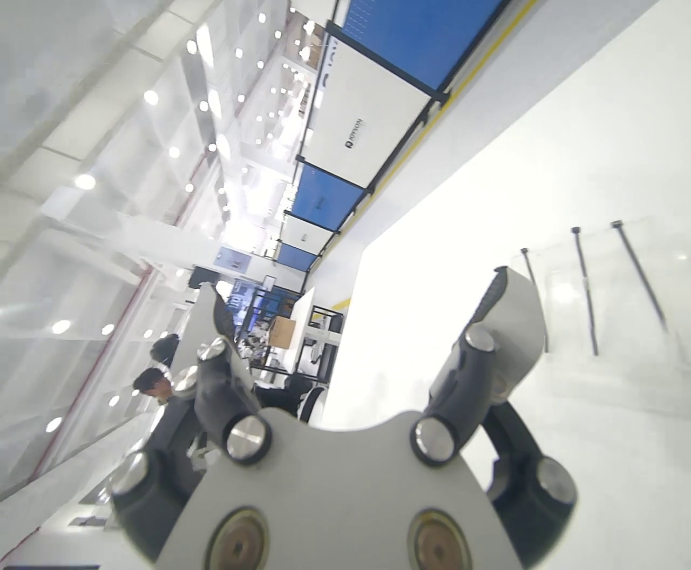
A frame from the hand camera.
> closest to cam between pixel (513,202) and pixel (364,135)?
Pixel (513,202)
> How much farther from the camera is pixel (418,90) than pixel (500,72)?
~0.54 metres
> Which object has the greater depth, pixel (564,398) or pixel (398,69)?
Pixel (398,69)
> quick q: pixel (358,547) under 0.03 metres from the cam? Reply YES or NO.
NO
